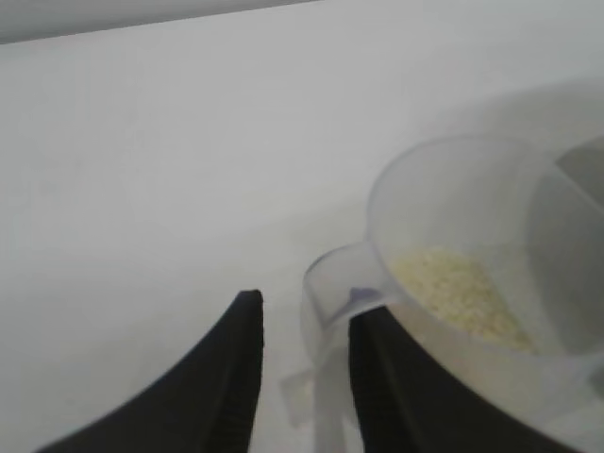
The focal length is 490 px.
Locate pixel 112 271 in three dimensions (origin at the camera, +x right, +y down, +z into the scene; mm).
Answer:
(-81, 24, 204)

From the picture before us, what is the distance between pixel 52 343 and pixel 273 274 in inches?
3.38

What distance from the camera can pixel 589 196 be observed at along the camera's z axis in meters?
0.239

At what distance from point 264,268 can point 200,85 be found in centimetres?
14.9

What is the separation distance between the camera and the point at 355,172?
0.250m

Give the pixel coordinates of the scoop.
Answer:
[425,189]

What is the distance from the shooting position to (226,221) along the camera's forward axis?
0.738 feet

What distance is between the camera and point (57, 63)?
0.317 m

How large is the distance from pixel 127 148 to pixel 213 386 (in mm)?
208

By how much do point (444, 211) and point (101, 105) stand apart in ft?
0.666

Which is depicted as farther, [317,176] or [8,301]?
[317,176]

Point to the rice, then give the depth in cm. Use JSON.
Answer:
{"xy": [458, 293], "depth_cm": 19.8}

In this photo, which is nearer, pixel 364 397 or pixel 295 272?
pixel 364 397

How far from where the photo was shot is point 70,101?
0.946ft

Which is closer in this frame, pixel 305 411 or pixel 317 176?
pixel 305 411

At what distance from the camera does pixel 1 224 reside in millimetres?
221

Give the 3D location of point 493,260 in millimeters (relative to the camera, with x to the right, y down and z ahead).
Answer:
(80, 20, 211)

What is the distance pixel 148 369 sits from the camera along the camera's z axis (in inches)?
6.86

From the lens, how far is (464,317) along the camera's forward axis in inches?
7.48
